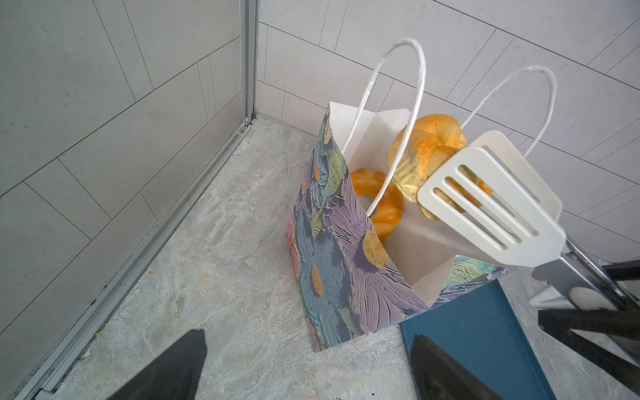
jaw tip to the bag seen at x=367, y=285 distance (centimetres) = 11.0
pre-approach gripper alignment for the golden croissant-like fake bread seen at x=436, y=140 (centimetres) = right by 10.2, then up by 5.6
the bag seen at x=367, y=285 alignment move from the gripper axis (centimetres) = right by 5.2, then down by 5.1
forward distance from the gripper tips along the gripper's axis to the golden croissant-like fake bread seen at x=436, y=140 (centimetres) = 11.7
